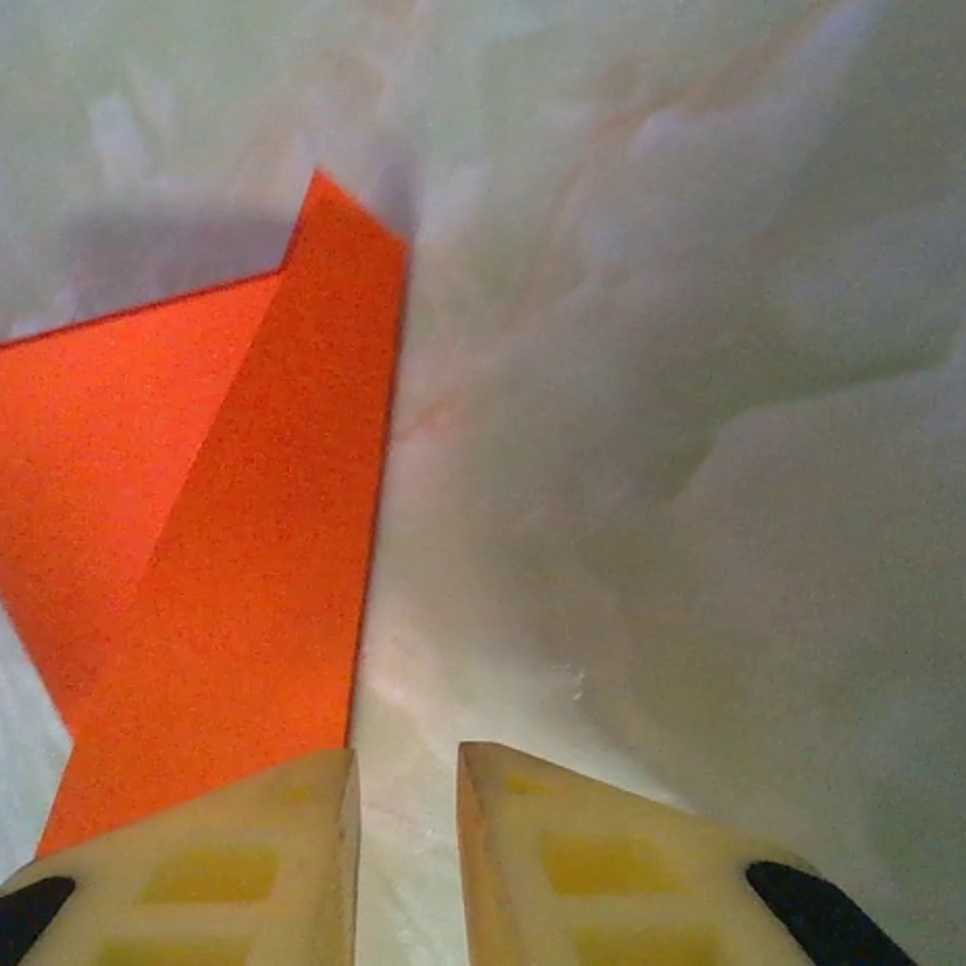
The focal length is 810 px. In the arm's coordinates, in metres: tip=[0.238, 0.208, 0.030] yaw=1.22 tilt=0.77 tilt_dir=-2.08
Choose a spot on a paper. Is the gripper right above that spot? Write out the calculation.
Paper: at (148, 600)
Where the gripper would land: (510, 709)
Gap right in the picture ≈ -0.034 m
Gap up in the picture ≈ 0.016 m
Picture right, in the arm's axes = (cos(yaw), sin(yaw)) = (cos(1.22), sin(1.22)) = (0.344, 0.939)
Picture up, in the arm's axes = (-sin(yaw), cos(yaw)) = (-0.939, 0.344)
Move = gap right · picture right + gap up · picture up = -0.034 · (0.344, 0.939) + 0.016 · (-0.939, 0.344) = (-0.027, -0.026) m
New position = tip + move = (0.238, 0.208) + (-0.027, -0.026) = (0.211, 0.182) m
Length of the move = √((-0.027)² + (-0.026)²) = 0.037 m
Lined up (within 0.02 m)? 0.037 ≥ 0.02, so no
